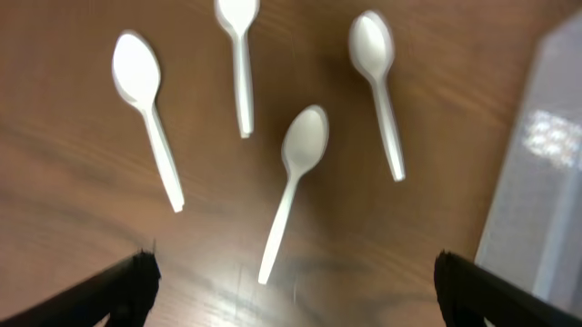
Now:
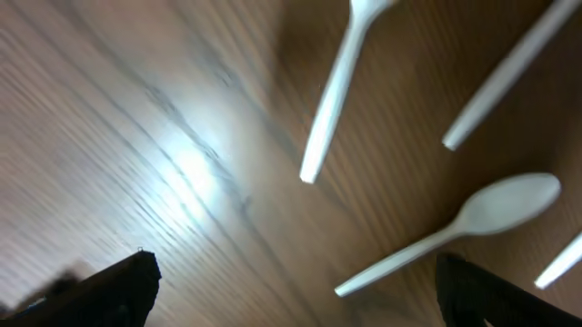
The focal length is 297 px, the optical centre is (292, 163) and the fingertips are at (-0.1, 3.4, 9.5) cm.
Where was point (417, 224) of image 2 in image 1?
[274, 192]
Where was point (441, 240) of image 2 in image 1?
[293, 190]
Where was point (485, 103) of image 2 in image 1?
[244, 88]
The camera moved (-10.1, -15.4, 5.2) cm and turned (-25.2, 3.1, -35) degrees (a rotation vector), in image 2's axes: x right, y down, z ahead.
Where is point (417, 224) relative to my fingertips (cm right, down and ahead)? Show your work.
Same point in image 1: (274, 192)
Lens distortion: small
With the camera's turn undone = (274, 192) rotated by (25.2, -3.1, 35) degrees = (284, 43)
Disparity in y = 43 - 224 = -181 px
Pixels from centre = 43 - 163 = -120 px
Depth = (focal length × move down - pixels from centre × move ahead) / disparity = (297 × (-15.4) - (-120) × 5.2) / (-181) = (-4573.8 - (-624)) / (-181) = -3949.8 / (-181) = 21.8 cm
Right of the camera = (x - centre x) × depth / focal length = (417 - 292) × 21.8 / 297 = 9.2 cm
Down from the camera = (y - centre y) × depth / focal length = (224 - 163) × 21.8 / 297 = 4.5 cm
From the fingertips = (right, down, depth) - fingertips = (9.2, 4.5, 21.8) - (-0.1, 3.4, 9.5) = (9.3, 1.1, 12.3) cm
Between the fingers? no
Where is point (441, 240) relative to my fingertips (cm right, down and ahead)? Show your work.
Same point in image 1: (293, 190)
Lens distortion: small
With the camera's turn undone = (293, 190) rotated by (25.2, -3.1, 35) degrees = (302, 54)
Disparity in y = 54 - 240 = -186 px
Pixels from centre = 54 - 163 = -109 px
Depth = (focal length × move down - pixels from centre × move ahead) / disparity = (297 × (-15.4) - (-109) × 5.2) / (-186) = (-4573.8 - (-566.8)) / (-186) = -4007 / (-186) = 21.5 cm
Right of the camera = (x - centre x) × depth / focal length = (441 - 292) × 21.5 / 297 = 10.8 cm
Down from the camera = (y - centre y) × depth / focal length = (240 - 163) × 21.5 / 297 = 5.6 cm
From the fingertips = (right, down, depth) - fingertips = (10.8, 5.6, 21.5) - (-0.1, 3.4, 9.5) = (10.9, 2.2, 12.0) cm
Between the fingers? no
